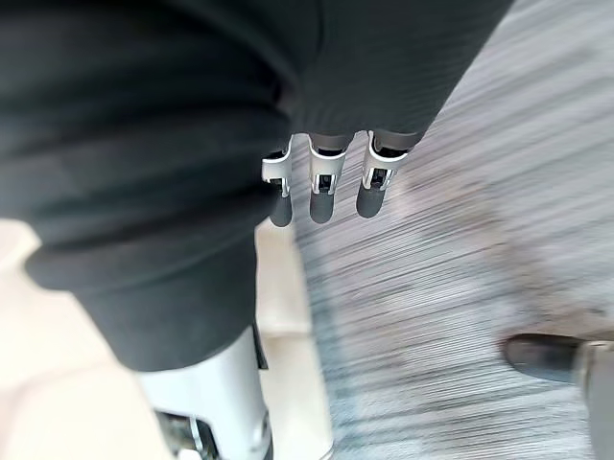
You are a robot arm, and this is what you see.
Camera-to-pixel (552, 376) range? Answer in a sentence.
Looking through the camera, pixel (552, 376) is about 437 millimeters away.
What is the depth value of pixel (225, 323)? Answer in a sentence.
From the lens, pixel (225, 323) is about 65 millimeters away.
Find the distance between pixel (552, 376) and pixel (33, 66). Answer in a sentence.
From pixel (552, 376) to pixel (33, 66) it is 623 millimeters.
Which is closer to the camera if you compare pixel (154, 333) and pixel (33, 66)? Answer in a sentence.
In the comparison between pixel (154, 333) and pixel (33, 66), the closer to the camera is pixel (33, 66).
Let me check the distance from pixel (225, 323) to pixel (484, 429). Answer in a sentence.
Measured point to point, pixel (225, 323) and pixel (484, 429) are 614 millimeters apart.
